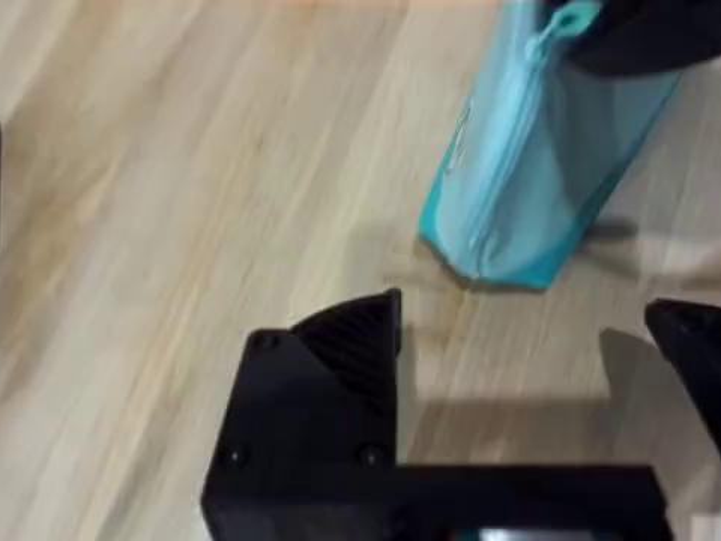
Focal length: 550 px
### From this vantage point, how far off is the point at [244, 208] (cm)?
32.9 centimeters

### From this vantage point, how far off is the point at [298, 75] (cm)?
34.8 centimeters

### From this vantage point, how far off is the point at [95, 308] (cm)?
32.9 centimeters

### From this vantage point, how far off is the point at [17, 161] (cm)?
37.3 centimeters

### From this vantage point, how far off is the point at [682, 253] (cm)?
26.9 centimeters

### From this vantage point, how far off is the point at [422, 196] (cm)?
30.8 centimeters

